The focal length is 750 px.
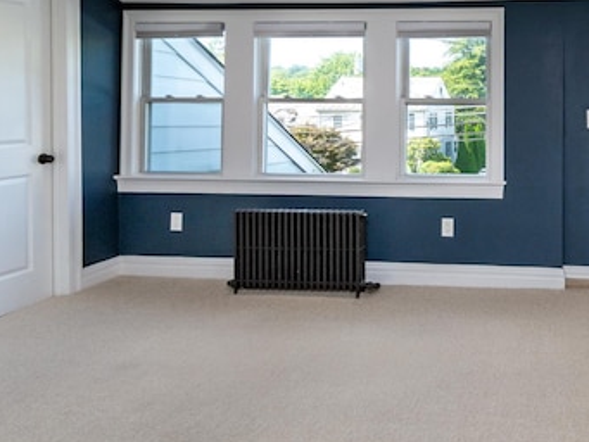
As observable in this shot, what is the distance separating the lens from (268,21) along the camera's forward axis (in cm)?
520

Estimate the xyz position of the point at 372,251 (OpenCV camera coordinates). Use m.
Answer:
(0.54, 0.21, 5.18)

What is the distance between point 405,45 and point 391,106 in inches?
17.1

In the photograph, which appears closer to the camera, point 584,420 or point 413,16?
point 584,420

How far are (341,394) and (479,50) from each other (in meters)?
2.82

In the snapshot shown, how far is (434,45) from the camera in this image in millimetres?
5019

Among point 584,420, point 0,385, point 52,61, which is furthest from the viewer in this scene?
point 52,61

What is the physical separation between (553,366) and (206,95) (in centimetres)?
322

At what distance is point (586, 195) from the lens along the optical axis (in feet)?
15.9

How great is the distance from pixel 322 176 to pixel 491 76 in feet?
4.45

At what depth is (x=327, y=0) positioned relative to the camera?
5.06 meters

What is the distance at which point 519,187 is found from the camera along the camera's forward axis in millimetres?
4869

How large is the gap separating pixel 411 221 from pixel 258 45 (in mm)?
1651

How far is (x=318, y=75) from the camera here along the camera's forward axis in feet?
17.2

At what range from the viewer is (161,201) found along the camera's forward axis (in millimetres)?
5512

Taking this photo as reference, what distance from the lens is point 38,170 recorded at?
484 cm

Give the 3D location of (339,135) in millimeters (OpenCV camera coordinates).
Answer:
(319, -605, 5261)

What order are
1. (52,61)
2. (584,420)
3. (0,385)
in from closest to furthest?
(584,420)
(0,385)
(52,61)

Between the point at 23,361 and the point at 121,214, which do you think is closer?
the point at 23,361

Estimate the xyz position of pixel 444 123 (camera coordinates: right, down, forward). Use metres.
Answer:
(1.04, -0.67, 5.06)

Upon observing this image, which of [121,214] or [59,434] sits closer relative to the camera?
[59,434]

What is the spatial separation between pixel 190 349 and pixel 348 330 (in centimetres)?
83

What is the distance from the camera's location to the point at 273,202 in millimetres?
5310
